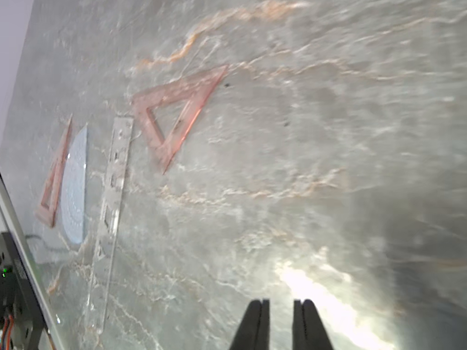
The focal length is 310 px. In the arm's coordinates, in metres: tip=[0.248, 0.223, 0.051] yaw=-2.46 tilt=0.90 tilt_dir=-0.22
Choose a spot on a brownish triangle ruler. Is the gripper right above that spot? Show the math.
Brownish triangle ruler: pixel (193, 88)
Where the gripper would land: (341, 292)
Offset right in the picture ≈ -0.100 m
Offset up in the picture ≈ 0.104 m
Picture right, in the arm's axes = (cos(yaw), sin(yaw)) = (cos(-2.46), sin(-2.46)) = (-0.777, -0.630)
Picture up, in the arm's axes = (-sin(yaw), cos(yaw)) = (0.630, -0.777)
Move = offset right × picture right + offset up × picture up = -0.100 × (-0.777, -0.630) + 0.104 × (0.630, -0.777) = (0.143, -0.018) m
Goal = tip + move = (0.248, 0.223) + (0.143, -0.018) = (0.391, 0.205) m
Distance to move = √(0.143² + (-0.018)²) = 0.144 m
Lined up (within 0.02 m)? 0.144 ≥ 0.02, so no
